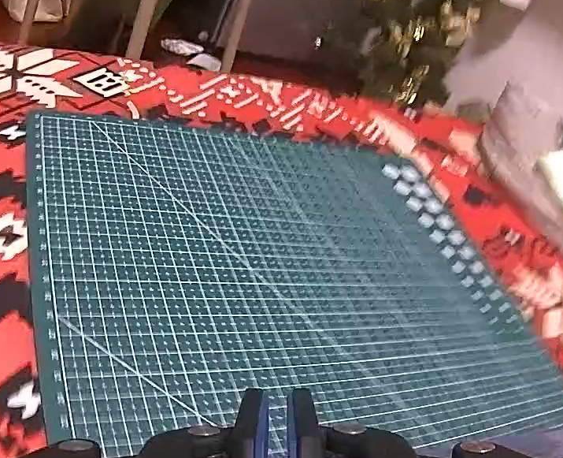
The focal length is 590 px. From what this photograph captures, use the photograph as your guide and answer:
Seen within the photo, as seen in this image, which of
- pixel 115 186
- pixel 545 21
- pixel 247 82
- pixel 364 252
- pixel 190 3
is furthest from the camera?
pixel 190 3

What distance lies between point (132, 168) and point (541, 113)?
383mm

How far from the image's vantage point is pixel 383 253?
1.165ft

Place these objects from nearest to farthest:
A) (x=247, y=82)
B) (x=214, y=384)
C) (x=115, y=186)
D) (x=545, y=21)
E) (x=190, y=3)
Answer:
(x=214, y=384), (x=115, y=186), (x=247, y=82), (x=545, y=21), (x=190, y=3)

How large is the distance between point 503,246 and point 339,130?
6.29 inches

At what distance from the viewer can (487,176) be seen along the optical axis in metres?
0.516

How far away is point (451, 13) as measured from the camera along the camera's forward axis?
4.910 feet

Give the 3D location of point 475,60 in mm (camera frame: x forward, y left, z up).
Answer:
(1583, -558, 492)

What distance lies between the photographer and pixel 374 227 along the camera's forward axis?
37.2 centimetres

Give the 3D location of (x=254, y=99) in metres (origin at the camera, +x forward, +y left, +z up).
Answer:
(0.457, 0.021, 0.102)

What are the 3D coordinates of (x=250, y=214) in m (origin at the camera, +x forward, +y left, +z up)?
(0.333, 0.018, 0.008)

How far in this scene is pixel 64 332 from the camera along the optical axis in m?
0.224

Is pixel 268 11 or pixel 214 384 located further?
pixel 268 11

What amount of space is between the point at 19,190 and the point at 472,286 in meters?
0.277

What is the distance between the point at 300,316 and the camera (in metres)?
0.286

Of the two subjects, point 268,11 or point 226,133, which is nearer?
point 226,133

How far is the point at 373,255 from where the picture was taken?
1.143ft

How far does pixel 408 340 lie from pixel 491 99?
1412mm

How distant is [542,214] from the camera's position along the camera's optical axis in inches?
18.43

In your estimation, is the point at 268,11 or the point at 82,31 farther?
the point at 268,11

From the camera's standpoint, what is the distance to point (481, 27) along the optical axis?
155.1 centimetres

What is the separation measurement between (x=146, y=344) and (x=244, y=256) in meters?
0.084

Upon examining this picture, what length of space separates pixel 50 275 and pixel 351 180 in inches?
8.99
